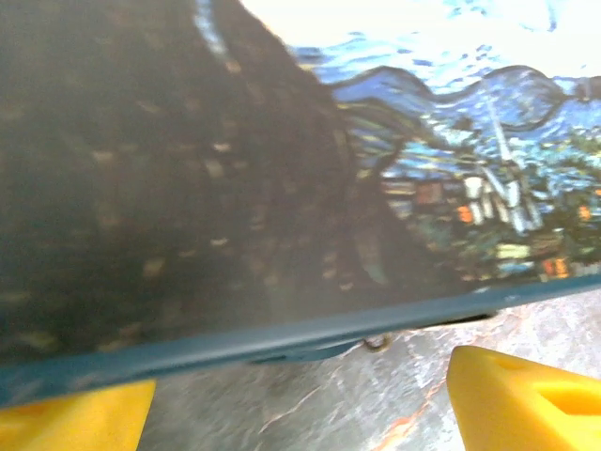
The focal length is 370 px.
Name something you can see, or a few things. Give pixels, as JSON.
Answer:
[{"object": "small metal ring", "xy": [376, 340]}]

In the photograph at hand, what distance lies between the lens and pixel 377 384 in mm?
127

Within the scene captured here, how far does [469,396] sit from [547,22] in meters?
0.091

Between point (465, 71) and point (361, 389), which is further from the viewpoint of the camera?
point (361, 389)

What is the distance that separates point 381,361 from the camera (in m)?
0.130

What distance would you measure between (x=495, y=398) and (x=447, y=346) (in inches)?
3.02

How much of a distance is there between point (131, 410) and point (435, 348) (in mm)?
109

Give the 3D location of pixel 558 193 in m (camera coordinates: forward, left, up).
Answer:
(0.069, -0.050, 0.006)

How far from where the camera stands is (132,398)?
0.083 m

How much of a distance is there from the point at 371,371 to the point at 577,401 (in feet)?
0.217

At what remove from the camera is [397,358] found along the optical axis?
0.437 feet

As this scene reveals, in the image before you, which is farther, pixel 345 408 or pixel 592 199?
pixel 345 408

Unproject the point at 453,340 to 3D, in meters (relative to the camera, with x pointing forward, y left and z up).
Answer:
(0.147, -0.063, -0.046)

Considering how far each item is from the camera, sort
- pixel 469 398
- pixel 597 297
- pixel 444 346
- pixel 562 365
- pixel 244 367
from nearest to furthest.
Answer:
pixel 469 398 < pixel 244 367 < pixel 444 346 < pixel 562 365 < pixel 597 297

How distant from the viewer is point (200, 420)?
0.100 metres

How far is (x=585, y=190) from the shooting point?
0.074m

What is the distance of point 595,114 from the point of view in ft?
0.279

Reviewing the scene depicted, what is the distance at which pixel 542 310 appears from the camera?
178 mm
